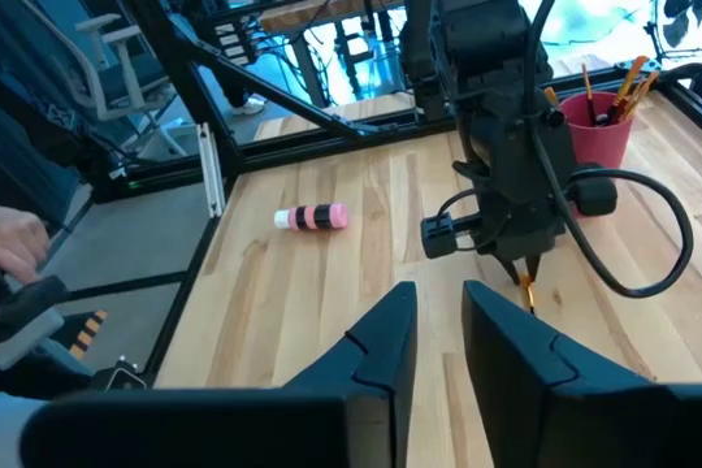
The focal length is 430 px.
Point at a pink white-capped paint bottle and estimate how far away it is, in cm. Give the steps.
Location: (315, 216)
Opposite edges: (274, 220), (347, 215)
Apparent span = sqrt((347 - 274)^2 + (220 - 215)^2) = 73 px
Actual span: about 10.7 cm
Depth = focal length * actual span / apparent span = 430 * 10.7 / 73 = 63.0 cm
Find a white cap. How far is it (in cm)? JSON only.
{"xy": [281, 216], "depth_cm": 59.5}
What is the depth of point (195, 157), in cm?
79.0
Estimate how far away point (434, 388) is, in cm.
39.6
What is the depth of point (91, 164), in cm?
72.8
